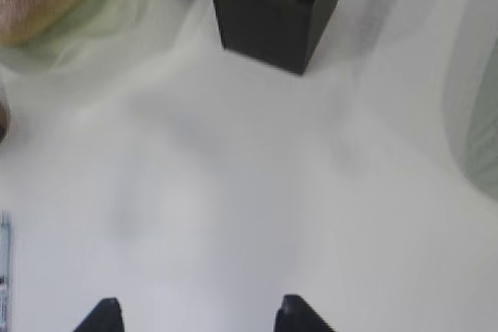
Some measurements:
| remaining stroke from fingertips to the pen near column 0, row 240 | 26.4 cm. |
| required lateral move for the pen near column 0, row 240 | Left. |
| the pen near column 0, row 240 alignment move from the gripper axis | Left by 15.5 cm, then down by 12.0 cm. |
